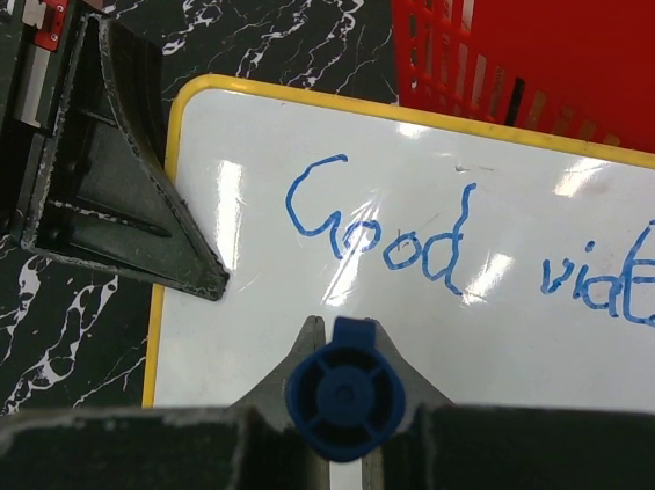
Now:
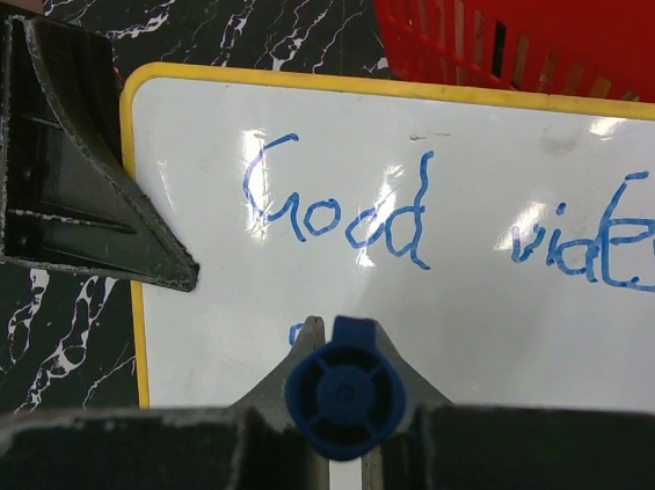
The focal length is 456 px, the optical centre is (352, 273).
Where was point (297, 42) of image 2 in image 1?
[311, 80]
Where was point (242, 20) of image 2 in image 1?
[259, 54]
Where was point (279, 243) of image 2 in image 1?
[315, 259]
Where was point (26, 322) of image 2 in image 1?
[9, 329]
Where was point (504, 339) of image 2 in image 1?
[528, 368]
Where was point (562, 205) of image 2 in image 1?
[591, 243]
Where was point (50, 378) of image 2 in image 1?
[31, 389]
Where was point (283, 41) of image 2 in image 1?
[297, 77]
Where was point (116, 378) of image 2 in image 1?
[105, 393]
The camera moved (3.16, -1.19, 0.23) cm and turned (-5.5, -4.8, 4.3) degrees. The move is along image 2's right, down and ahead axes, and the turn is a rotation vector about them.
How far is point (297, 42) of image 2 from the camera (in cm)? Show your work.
In image 1: (311, 80)
Lens distortion: small
Without the rotation = (311, 80) rotated by (5.5, 4.8, -4.3) degrees = (332, 30)
Disparity in x = 332 - 297 = 35 px
Pixels from centre = 332 - 352 = -20 px
Depth = (focal length · move right - pixels from centre · move ahead) / disparity = (456 · 3.16 - (-20) · 0.23) / 35 = (1440.96 - (-4.6)) / 35 = 1445.56 / 35 = 41.3 cm
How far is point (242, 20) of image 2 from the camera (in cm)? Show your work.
In image 1: (259, 54)
Lens distortion: small
Without the rotation = (259, 54) rotated by (5.5, 4.8, -4.3) degrees = (276, 8)
Disparity in x = 276 - 242 = 34 px
Pixels from centre = 276 - 352 = -76 px
Depth = (focal length · move right - pixels from centre · move ahead) / disparity = (456 · 3.16 - (-76) · 0.23) / 34 = (1440.96 - (-17.48)) / 34 = 1458.44 / 34 = 42.9 cm
